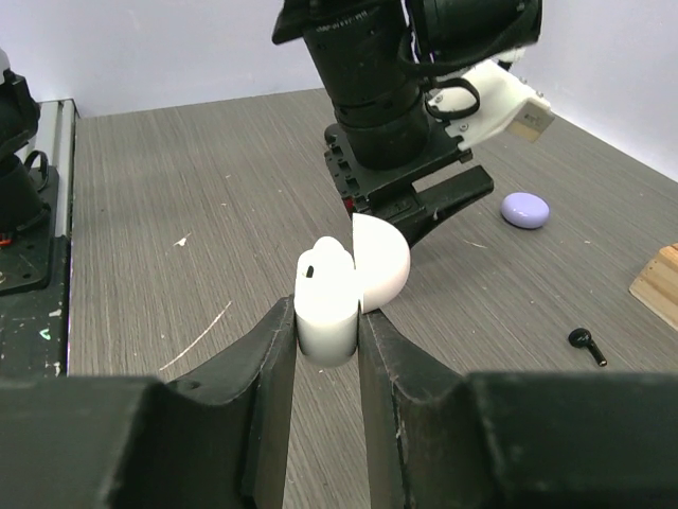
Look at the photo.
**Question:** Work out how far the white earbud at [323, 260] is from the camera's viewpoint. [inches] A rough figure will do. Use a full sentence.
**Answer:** From the lens, the white earbud at [323, 260] is about 5 inches away.

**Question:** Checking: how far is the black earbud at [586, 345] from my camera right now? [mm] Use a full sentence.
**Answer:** In this image, the depth of the black earbud at [586, 345] is roughly 331 millimetres.

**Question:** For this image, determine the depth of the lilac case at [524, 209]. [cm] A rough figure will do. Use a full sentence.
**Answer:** The camera sees the lilac case at [524, 209] at a depth of 44 centimetres.

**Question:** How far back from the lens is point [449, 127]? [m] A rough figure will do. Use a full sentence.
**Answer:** Point [449, 127] has a depth from the camera of 0.28 metres.

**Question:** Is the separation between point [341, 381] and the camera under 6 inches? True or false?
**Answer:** false

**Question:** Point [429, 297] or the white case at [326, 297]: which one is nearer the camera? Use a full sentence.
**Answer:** Of the two, point [429, 297] and the white case at [326, 297], the one nearest the camera is the white case at [326, 297].

